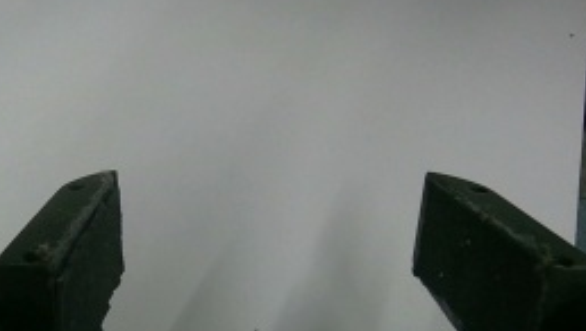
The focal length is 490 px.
depth reading for the spot at (509,286) = 8.0 cm
the spot at (255,289) camera range = 14.0 cm
the spot at (457,155) depth from viewpoint = 18.0 cm
the spot at (7,128) depth from viewpoint = 15.8 cm
lens-to-spot at (564,232) distance = 16.7 cm
greater camera distance (the spot at (219,316), the spot at (446,196)) = the spot at (219,316)
